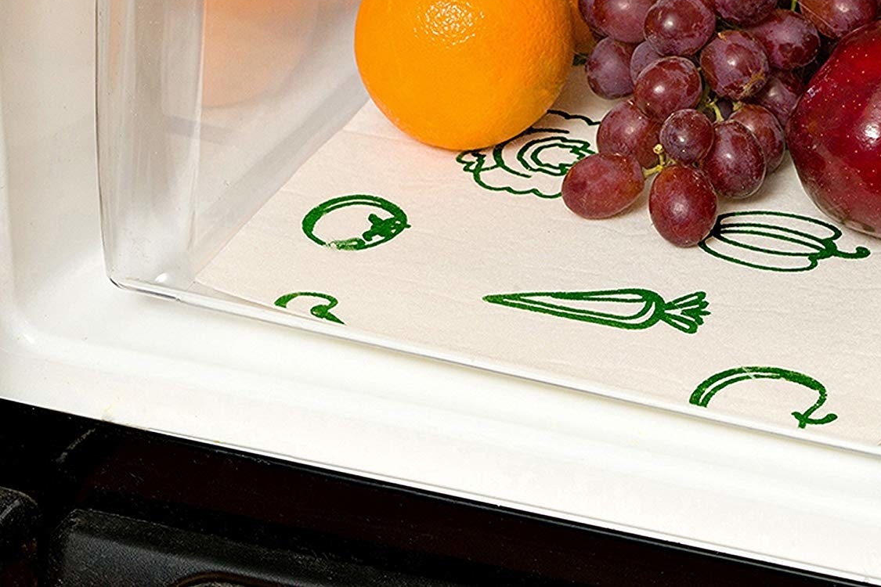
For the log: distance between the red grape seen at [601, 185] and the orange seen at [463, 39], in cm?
7.3

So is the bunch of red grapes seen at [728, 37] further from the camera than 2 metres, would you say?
no

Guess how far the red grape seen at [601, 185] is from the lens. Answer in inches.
35.0

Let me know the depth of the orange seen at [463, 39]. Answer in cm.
89.3

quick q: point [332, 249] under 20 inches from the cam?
no

